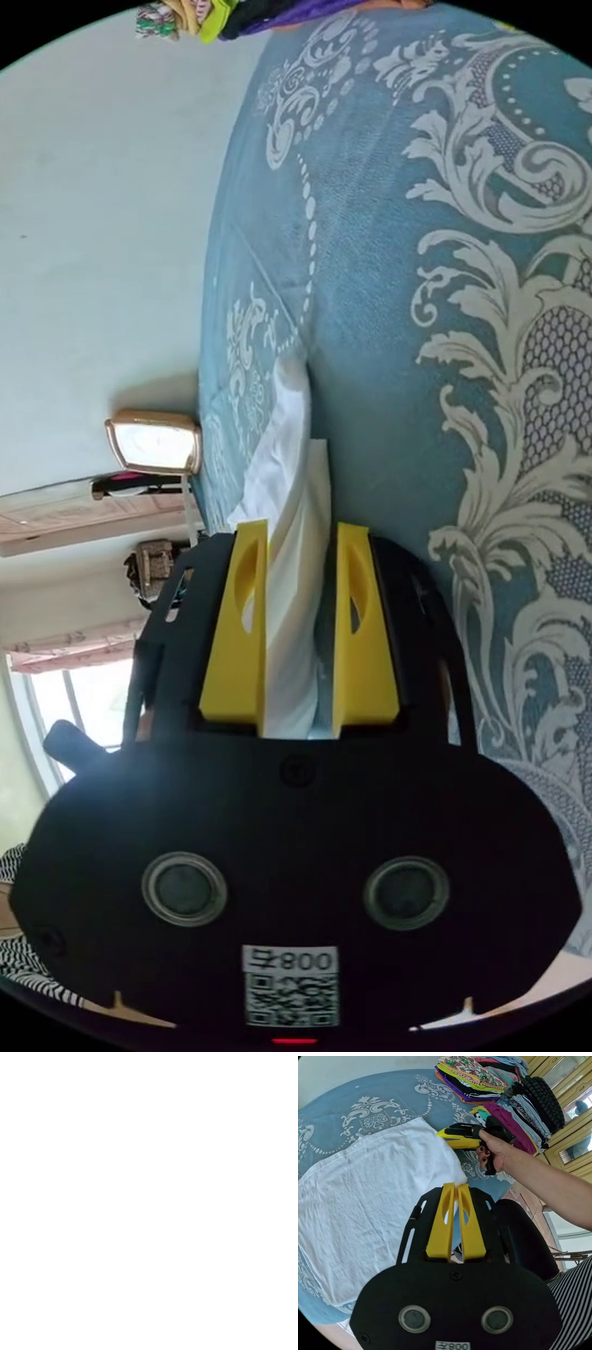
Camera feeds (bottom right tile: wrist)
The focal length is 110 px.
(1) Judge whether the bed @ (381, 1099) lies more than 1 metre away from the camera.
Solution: No.
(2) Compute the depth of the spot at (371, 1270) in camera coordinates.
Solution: The camera is 0.359 metres from the spot at (371, 1270).
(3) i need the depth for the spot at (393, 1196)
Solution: About 0.452 metres from the camera.
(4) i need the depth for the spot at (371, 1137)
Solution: Roughly 0.461 metres from the viewpoint.
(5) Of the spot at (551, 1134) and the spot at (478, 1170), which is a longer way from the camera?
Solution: The spot at (551, 1134), I'd say.
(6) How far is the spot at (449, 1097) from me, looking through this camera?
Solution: 0.710 metres from the camera.
